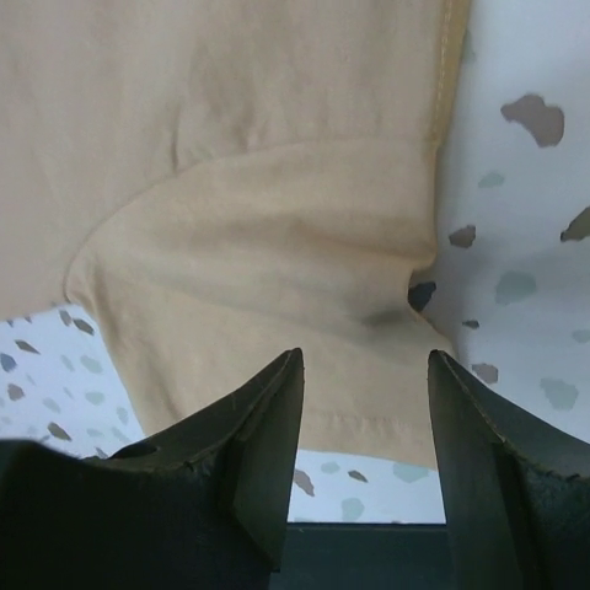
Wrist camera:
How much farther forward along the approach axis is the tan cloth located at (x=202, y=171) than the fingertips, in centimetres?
7.9 cm
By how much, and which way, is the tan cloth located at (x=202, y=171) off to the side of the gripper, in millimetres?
left 64 mm
